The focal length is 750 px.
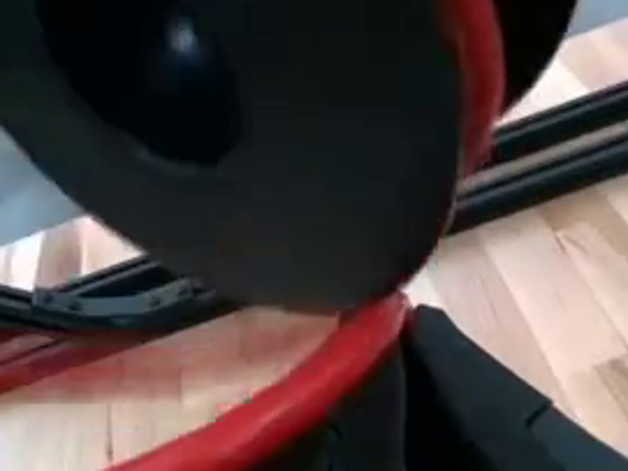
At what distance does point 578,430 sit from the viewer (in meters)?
0.07

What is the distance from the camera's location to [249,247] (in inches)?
3.41

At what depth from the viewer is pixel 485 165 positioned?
54.8cm

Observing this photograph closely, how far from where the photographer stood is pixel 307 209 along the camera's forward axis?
7.8 centimetres

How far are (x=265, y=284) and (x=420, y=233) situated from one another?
24 millimetres

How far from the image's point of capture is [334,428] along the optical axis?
2.72 inches

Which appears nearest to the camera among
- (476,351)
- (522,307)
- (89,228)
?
(476,351)

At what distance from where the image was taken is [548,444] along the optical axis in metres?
0.07

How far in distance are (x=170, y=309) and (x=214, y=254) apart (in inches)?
17.61

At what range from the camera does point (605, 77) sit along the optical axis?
58.6 cm

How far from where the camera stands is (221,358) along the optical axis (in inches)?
19.87

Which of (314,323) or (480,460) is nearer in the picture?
(480,460)

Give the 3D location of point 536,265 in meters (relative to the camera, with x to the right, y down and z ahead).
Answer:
(0.142, 0.019, 0.478)

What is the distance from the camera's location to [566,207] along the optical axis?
0.51 metres

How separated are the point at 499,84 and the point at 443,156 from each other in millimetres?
11

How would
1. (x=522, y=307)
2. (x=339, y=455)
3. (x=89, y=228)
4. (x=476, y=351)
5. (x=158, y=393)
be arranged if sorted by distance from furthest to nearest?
(x=89, y=228) → (x=158, y=393) → (x=522, y=307) → (x=476, y=351) → (x=339, y=455)

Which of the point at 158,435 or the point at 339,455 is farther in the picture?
the point at 158,435

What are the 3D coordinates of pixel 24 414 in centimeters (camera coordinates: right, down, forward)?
(-20.1, 12.4, 52.5)

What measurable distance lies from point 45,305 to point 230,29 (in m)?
0.48

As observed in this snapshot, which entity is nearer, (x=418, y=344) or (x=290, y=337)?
(x=418, y=344)

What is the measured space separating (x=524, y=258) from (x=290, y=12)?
1.463 feet

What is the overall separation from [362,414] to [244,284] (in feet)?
0.09

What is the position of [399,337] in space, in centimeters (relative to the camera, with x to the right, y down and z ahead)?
(1.1, 1.3, 9.3)
